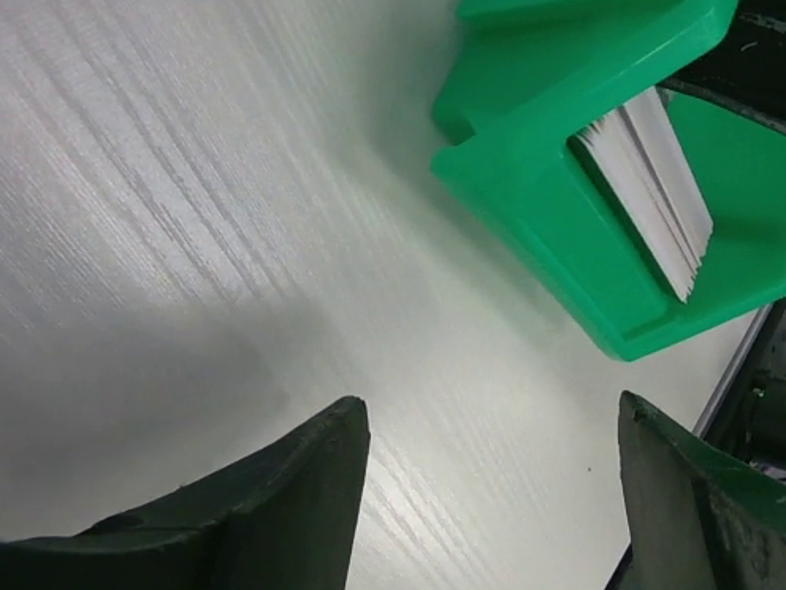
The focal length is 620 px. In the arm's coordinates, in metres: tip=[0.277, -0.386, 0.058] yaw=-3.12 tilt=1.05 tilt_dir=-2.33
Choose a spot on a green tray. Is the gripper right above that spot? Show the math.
Green tray: at (576, 29)
Going straight down, the gripper lands at: (375, 378)
Error right in the picture ~ 0.028 m
Error up in the picture ~ 0.089 m
Picture right, in the arm's axes = (cos(yaw), sin(yaw)) = (cos(-3.12), sin(-3.12)) = (-1.000, -0.022)
Picture up, in the arm's axes = (-sin(yaw), cos(yaw)) = (0.022, -1.000)
Move = error right * picture right + error up * picture up = 0.028 * (-1.000, -0.022) + 0.089 * (0.022, -1.000) = (-0.026, -0.090) m
Target = tip + move = (0.277, -0.386) + (-0.026, -0.090) = (0.251, -0.476) m
Length of the move = sqrt((-0.026)**2 + (-0.090)**2) = 0.094 m
Lined up (within 0.02 m)? 0.094 >= 0.02, so no
